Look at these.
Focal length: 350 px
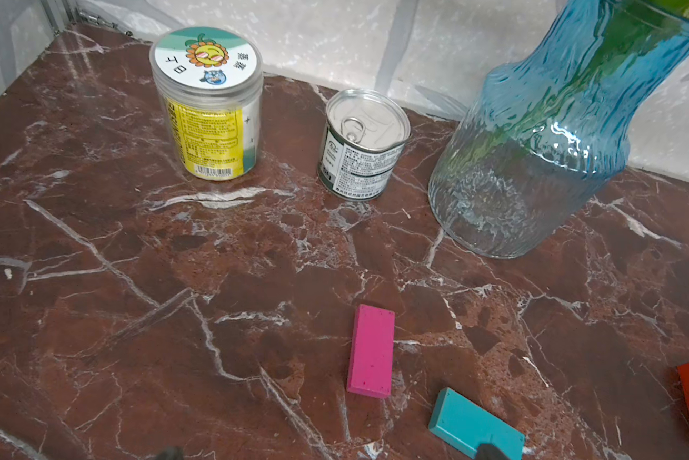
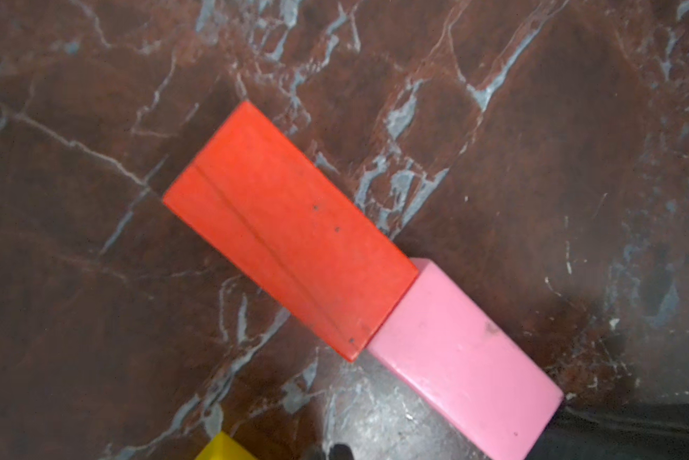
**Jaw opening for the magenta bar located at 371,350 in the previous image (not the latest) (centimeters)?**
3.1

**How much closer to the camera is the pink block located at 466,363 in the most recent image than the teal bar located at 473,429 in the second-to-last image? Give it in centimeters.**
14.4

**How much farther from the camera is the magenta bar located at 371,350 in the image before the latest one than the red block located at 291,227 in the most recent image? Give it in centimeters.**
17.1

